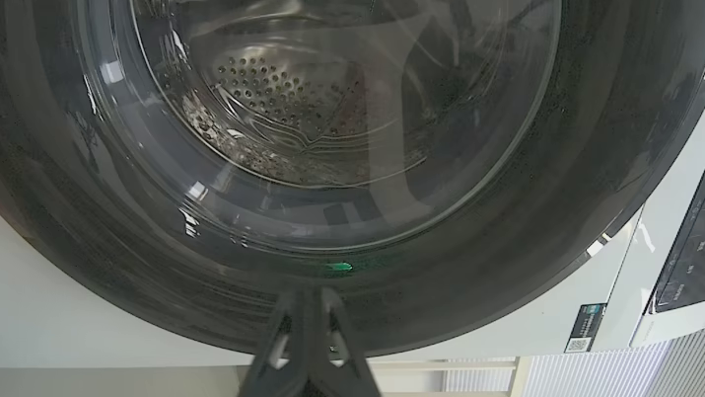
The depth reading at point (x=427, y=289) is 42 centimetres.
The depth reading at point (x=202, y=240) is 41 centimetres.
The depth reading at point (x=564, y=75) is 34 centimetres.
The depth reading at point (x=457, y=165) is 40 centimetres.
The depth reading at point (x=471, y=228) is 40 centimetres.
